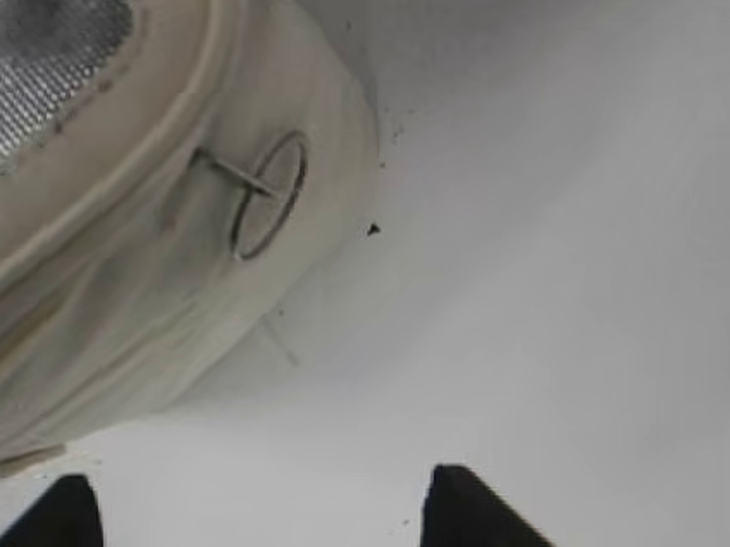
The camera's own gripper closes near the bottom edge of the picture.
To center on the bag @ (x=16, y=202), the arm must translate left.
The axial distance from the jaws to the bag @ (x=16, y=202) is 0.030m.
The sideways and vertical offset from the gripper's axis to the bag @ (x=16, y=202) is 0.037m to the left and 0.042m up.
